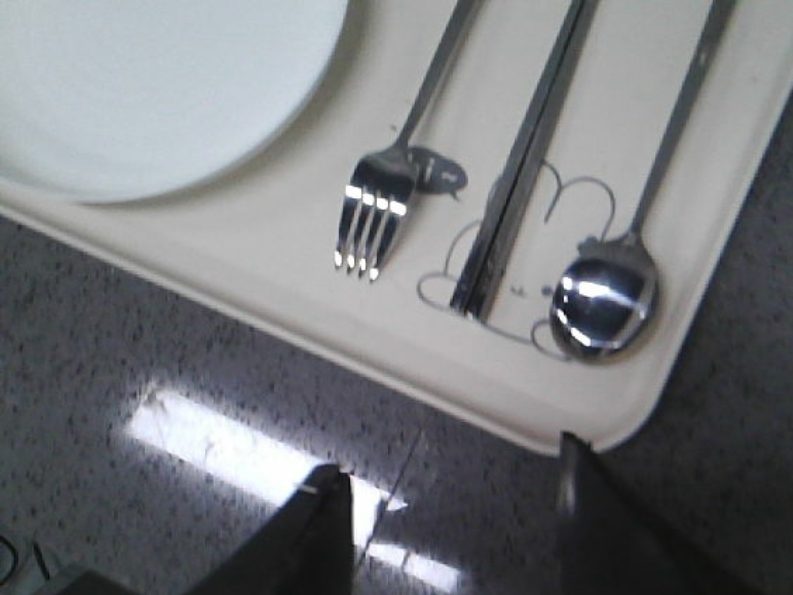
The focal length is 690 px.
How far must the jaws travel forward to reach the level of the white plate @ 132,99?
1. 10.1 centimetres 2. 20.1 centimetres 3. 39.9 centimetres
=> 2
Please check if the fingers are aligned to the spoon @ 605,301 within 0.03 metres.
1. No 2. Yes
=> 1
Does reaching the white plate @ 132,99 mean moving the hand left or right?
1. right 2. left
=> 2
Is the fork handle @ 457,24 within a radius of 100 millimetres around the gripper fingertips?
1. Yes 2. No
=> 2
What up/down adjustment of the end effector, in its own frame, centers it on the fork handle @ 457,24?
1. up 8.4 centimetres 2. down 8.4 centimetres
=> 1
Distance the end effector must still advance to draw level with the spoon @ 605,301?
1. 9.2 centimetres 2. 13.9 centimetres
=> 2
